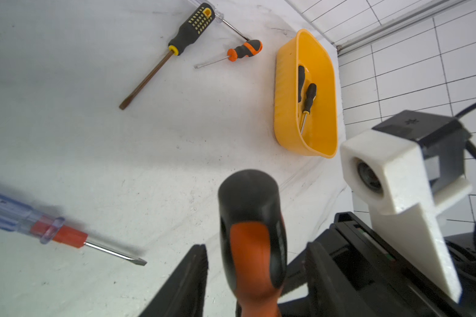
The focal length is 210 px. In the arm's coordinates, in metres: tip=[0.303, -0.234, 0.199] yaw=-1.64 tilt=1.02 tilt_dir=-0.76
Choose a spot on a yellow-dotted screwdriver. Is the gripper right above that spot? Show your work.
Yellow-dotted screwdriver: at (191, 26)
Spot straight below the gripper: (248, 250)
Offset right in the picture ≈ 0.044 m (as if seen from straight overhead; perspective puts the point's pixel left of the landing spot)
Offset up in the picture ≈ 0.229 m
Picture right, in the arm's axes = (cos(yaw), sin(yaw)) = (cos(-1.64), sin(-1.64)) = (-0.069, -0.998)
Picture up, in the arm's axes = (-sin(yaw), cos(yaw)) = (0.998, -0.069)
Move = offset right · picture right + offset up · picture up = 0.044 · (-0.069, -0.998) + 0.229 · (0.998, -0.069) = (0.226, -0.060) m
Target = tip + move = (0.303, -0.234) + (0.226, -0.060) = (0.529, -0.294) m
Distance to move = √(0.226² + (-0.060)²) = 0.234 m
Lined up (within 0.02 m)? 0.234 ≥ 0.02, so no
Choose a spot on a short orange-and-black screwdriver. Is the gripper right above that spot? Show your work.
Short orange-and-black screwdriver: at (246, 48)
Spot straight below the gripper: (248, 250)
Offset right in the picture ≈ 0.148 m
Offset up in the picture ≈ 0.248 m
Picture right, in the arm's axes = (cos(yaw), sin(yaw)) = (cos(-1.64), sin(-1.64)) = (-0.069, -0.998)
Picture up, in the arm's axes = (-sin(yaw), cos(yaw)) = (0.998, -0.069)
Move = offset right · picture right + offset up · picture up = 0.148 · (-0.069, -0.998) + 0.248 · (0.998, -0.069) = (0.237, -0.165) m
Target = tip + move = (0.303, -0.234) + (0.237, -0.165) = (0.540, -0.399) m
Distance to move = √(0.237² + (-0.165)²) = 0.289 m
Lined up (within 0.02 m)? 0.289 ≥ 0.02, so no
